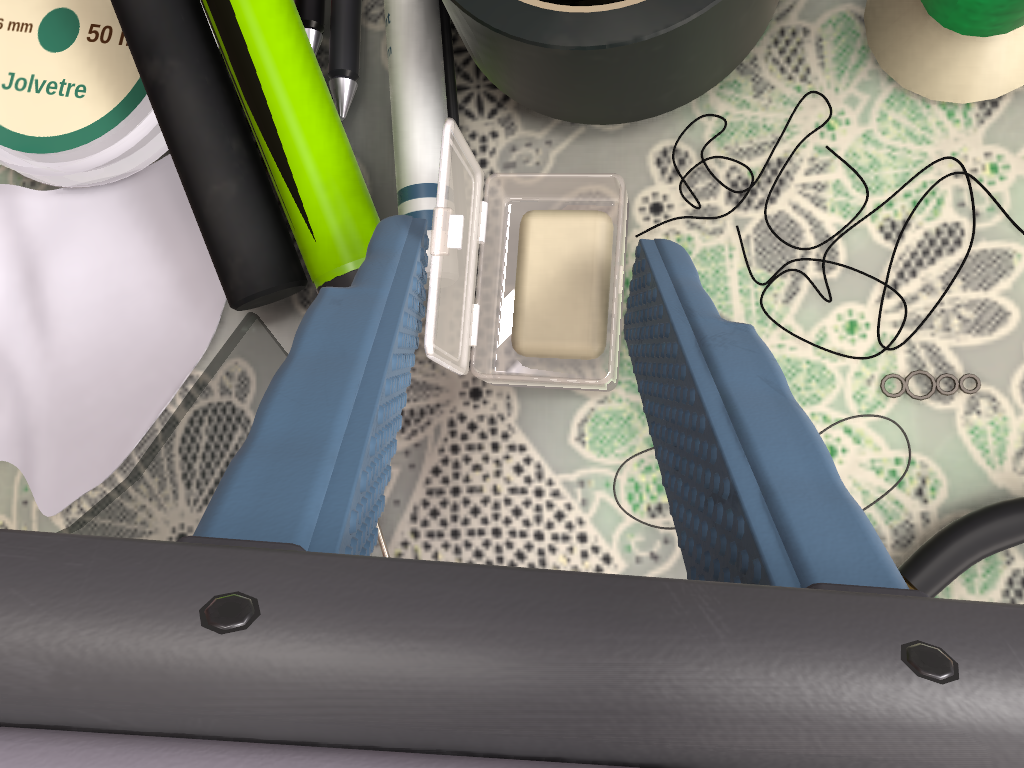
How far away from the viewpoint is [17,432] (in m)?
0.26

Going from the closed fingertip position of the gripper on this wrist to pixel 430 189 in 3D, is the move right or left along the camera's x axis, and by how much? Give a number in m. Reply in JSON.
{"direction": "left", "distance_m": 0.025}

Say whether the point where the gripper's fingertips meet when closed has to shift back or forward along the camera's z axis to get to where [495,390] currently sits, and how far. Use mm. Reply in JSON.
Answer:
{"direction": "forward", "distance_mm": 25}

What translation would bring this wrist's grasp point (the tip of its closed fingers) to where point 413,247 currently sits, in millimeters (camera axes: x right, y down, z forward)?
(-24, -3, -25)

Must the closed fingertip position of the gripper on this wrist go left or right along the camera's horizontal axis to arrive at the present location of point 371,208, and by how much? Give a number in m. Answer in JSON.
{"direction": "left", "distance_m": 0.040}

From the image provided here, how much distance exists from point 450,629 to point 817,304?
0.563 ft

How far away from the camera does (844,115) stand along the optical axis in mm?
223

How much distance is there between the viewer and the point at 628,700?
68 mm

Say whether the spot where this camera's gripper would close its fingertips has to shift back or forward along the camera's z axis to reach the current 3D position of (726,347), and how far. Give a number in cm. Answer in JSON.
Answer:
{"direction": "back", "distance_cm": 5.6}

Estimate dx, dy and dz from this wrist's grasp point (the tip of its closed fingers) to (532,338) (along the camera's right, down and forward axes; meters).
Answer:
(0.001, 0.014, 0.012)

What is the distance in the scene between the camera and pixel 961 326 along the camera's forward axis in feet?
0.69

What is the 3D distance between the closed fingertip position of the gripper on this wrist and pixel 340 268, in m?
0.05

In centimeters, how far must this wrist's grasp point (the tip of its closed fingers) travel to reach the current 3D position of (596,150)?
5.0

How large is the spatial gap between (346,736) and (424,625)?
0.01m

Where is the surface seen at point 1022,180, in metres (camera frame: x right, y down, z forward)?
(0.123, -0.049, 0.212)

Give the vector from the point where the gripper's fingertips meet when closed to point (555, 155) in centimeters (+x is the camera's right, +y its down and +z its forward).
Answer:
(0.8, -3.6, 3.0)

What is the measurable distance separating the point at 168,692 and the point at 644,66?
178 mm

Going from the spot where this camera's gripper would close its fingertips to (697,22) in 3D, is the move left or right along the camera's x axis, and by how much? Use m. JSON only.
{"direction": "right", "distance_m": 0.037}

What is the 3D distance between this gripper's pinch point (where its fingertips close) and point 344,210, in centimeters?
5.1

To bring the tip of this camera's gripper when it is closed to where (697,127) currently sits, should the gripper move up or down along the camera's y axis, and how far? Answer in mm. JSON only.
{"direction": "up", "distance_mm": 42}
